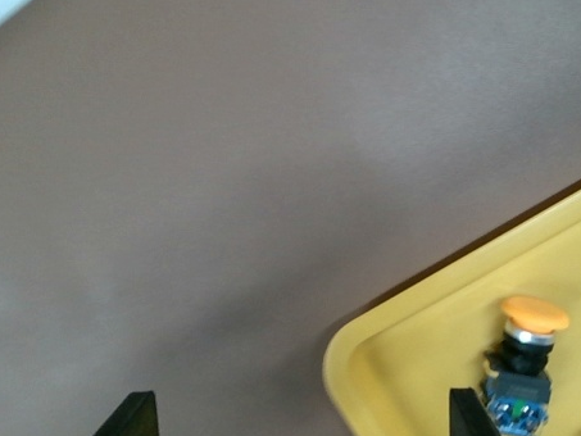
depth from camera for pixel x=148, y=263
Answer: Pixel x=148, y=263 lies at roughly 35.0 centimeters from the camera.
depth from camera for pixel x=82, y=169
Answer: Pixel x=82, y=169 lies at roughly 35.0 centimeters from the camera.
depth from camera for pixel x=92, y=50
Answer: Pixel x=92, y=50 lies at roughly 33.8 centimeters from the camera.
